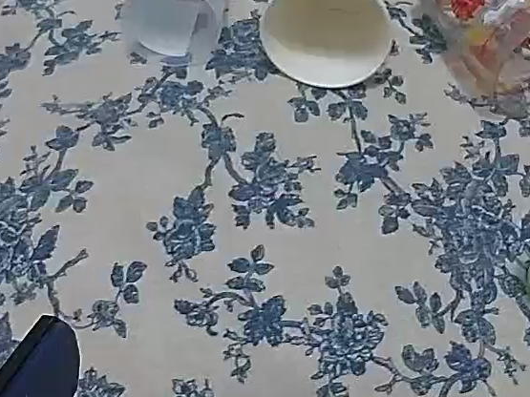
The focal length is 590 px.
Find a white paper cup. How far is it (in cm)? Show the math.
Pixel: (324, 31)
Edge pixels: (260, 29), (384, 5)
Span in the image = √((384 − 260)² + (29 − 5)²) = 126 px
True span ≈ 6.9 cm
Depth = focal length × true span ÷ span in the image = 590 × 6.9 ÷ 126 = 32.3 cm
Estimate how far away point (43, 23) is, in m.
0.366
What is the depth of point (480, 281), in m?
0.256
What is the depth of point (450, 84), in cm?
34.7
